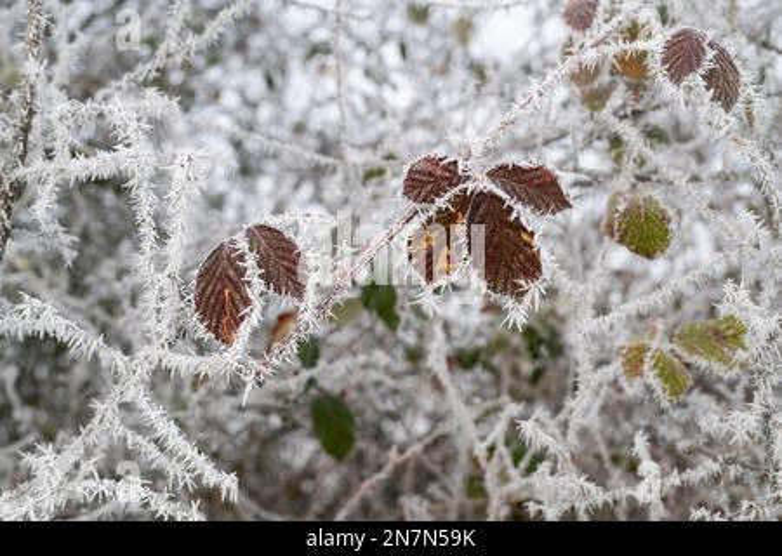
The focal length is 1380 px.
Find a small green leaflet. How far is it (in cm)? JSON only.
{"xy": [713, 339], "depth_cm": 73.6}
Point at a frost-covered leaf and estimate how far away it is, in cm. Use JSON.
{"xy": [504, 247], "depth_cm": 58.9}
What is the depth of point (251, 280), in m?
0.59
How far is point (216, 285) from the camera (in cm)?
59.2
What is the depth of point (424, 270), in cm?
61.2
